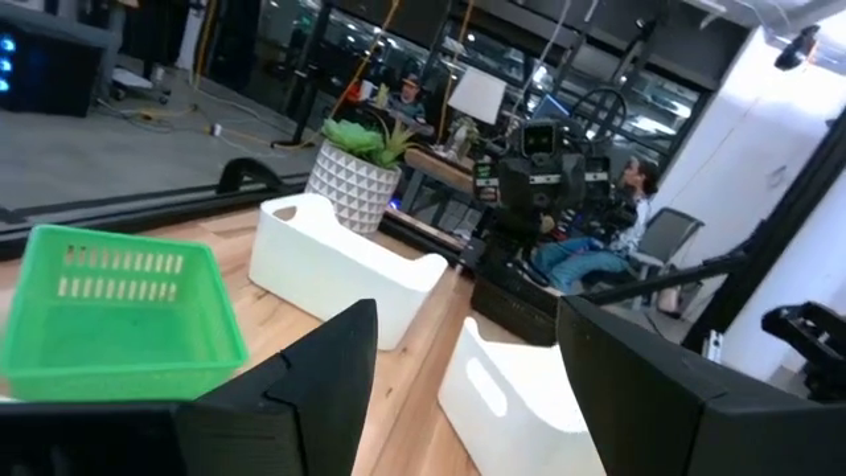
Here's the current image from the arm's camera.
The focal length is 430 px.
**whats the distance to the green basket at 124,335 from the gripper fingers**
around 310 mm

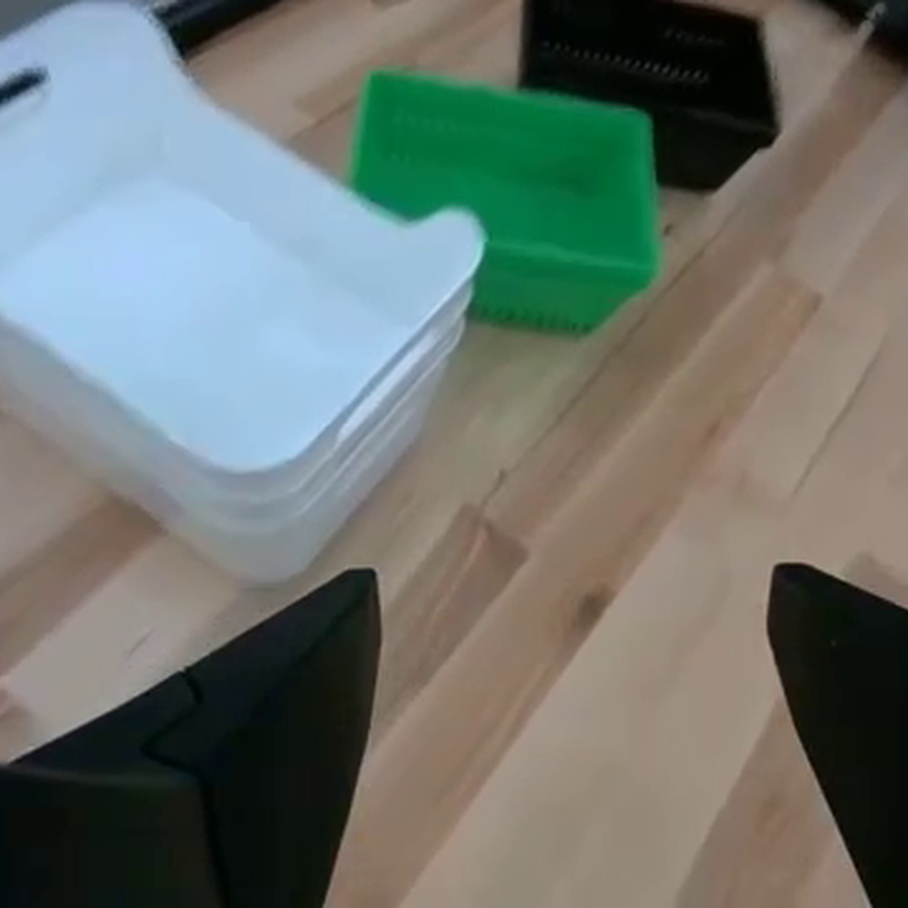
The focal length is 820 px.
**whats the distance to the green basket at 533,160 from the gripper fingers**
around 402 mm

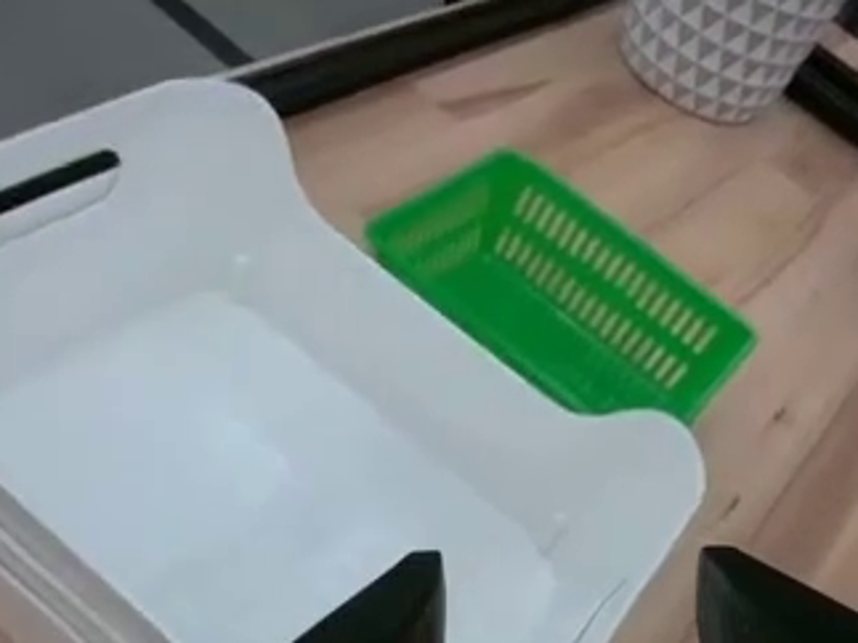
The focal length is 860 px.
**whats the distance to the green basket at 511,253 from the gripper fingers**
around 328 mm

